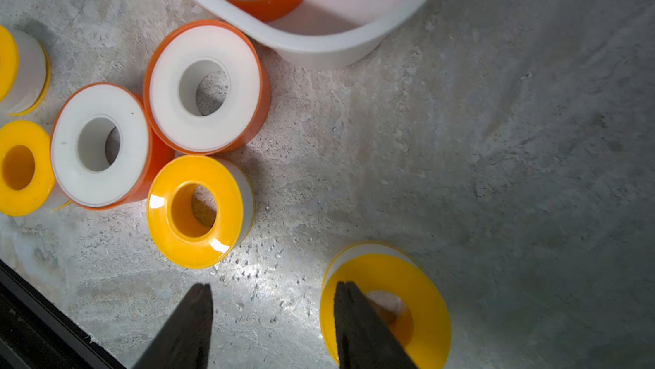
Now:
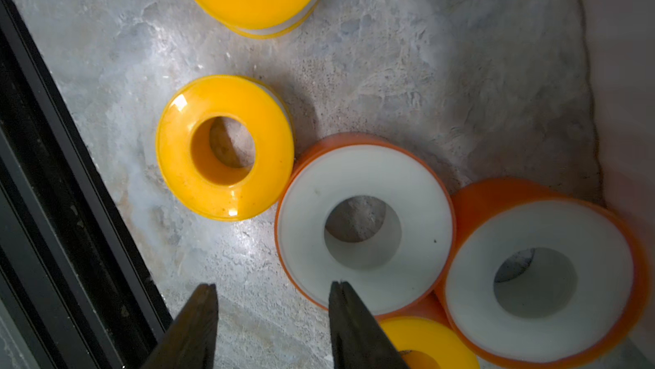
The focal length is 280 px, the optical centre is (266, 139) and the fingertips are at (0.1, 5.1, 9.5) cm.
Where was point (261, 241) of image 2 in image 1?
[99, 216]
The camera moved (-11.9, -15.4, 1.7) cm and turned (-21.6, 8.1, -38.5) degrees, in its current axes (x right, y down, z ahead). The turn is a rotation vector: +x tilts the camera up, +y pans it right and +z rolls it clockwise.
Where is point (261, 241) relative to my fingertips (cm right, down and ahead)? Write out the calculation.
In image 1: (99, 216)
Lens distortion: small
With the camera's turn undone = (99, 216) rotated by (21.6, -8.1, 38.5) degrees = (56, -35)
Disparity in y = -35 - 241 = -276 px
Pixels from centre = -35 - 139 = -174 px
Depth = (focal length * move down - pixels from centre * move ahead) / disparity = (280 * (-15.4) - (-174) * 1.7) / (-276) = (-4312 - (-295.8)) / (-276) = -4016.2 / (-276) = 14.6 cm
Right of the camera: about -0.3 cm
Down from the camera: about 4.9 cm
Offset = (right, down, depth) - fingertips = (-0.3, 4.9, 14.6) - (0.1, 5.1, 9.5) = (-0.4, -0.2, 5.1) cm
Is that point where the fingertips would close? no
